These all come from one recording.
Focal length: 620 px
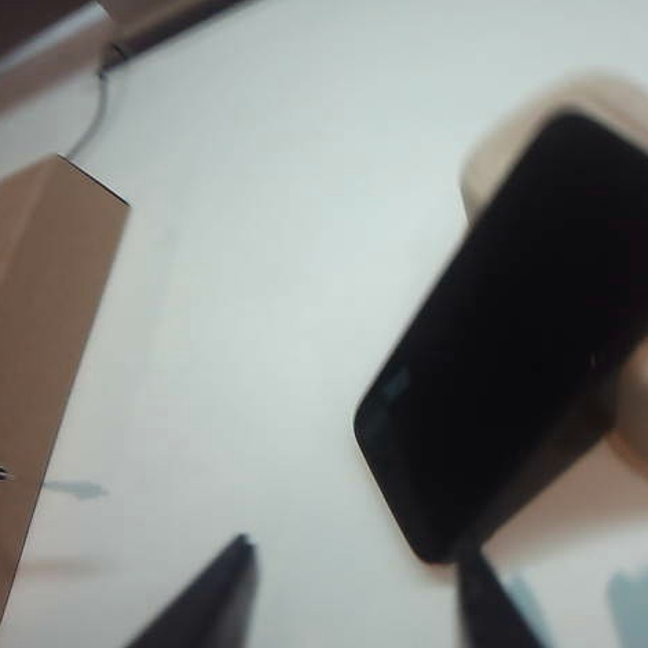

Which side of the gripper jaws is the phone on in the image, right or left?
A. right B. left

A.

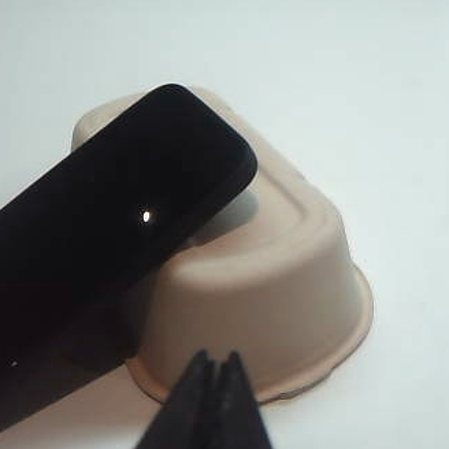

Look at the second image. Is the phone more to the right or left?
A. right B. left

B.

